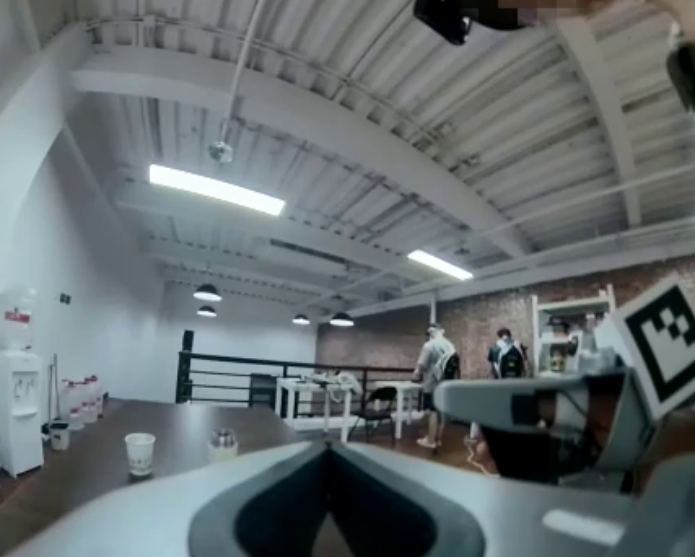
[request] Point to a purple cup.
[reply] I don't see a purple cup.
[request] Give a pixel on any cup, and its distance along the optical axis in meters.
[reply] [137, 450], 0.34 metres
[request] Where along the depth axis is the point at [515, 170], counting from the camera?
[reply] 2.15 metres.
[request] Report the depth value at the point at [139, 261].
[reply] 3.37 metres.
